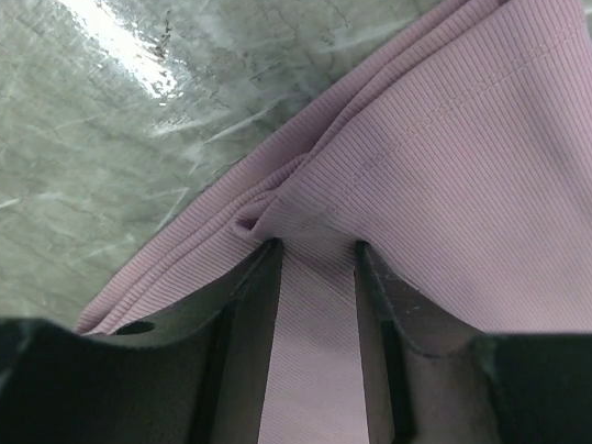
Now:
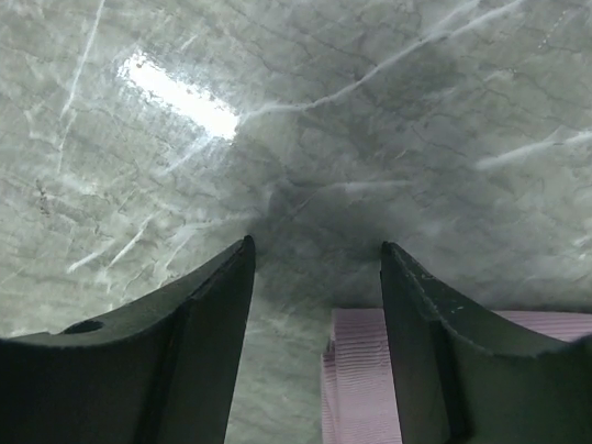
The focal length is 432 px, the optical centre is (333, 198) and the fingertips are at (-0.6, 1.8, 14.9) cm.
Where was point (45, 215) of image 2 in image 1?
[157, 58]
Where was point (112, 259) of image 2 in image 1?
[215, 134]
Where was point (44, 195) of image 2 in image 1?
[169, 32]
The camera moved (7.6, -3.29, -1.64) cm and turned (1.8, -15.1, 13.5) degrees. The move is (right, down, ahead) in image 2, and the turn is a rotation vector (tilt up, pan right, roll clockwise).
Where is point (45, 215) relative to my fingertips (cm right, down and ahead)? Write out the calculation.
Same point in image 1: (157, 58)
Lens distortion: small
With the camera's turn undone = (157, 58) rotated by (-1.8, 15.1, -13.5) degrees = (256, 111)
Shift in x = 256 - 45 = 211 px
Pixels from centre = 256 - 333 = -77 px
Depth = (focal length · move right - pixels from centre · move ahead) / shift = (432 · 7.6 - (-77) · (-1.64)) / 211 = (3283.2 - 126.28) / 211 = 3156.92 / 211 = 15.0 cm
Right of the camera ≈ -10.2 cm
Down from the camera ≈ 0.6 cm
From the fingertips = (right, down, depth) - fingertips = (-10.2, 0.6, 15.0) - (-0.6, 1.8, 14.9) = (-9.6, -1.2, 0.1) cm
Would the fingertips close on that exact spot? no
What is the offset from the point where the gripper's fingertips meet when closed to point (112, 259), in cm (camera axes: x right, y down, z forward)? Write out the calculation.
Same point in image 1: (215, 134)
Lens distortion: small
With the camera's turn undone = (215, 134) rotated by (-1.8, 15.1, -13.5) degrees = (321, 165)
Shift in x = 321 - 112 = 209 px
Pixels from centre = 321 - 333 = -12 px
Depth = (focal length · move right - pixels from centre · move ahead) / shift = (432 · 7.6 - (-12) · (-1.64)) / 209 = (3283.2 - 19.68) / 209 = 3263.52 / 209 = 15.6 cm
Right of the camera = (x - centre x) · depth / focal length = (112 - 333) · 15.6 / 432 = -8.0 cm
Down from the camera = (y - centre y) · depth / focal length = (259 - 198) · 15.6 / 432 = 2.2 cm
From the fingertips = (right, down, depth) - fingertips = (-8.0, 2.2, 15.6) - (-0.6, 1.8, 14.9) = (-7.4, 0.4, 0.7) cm
Would the fingertips close on that exact spot? no
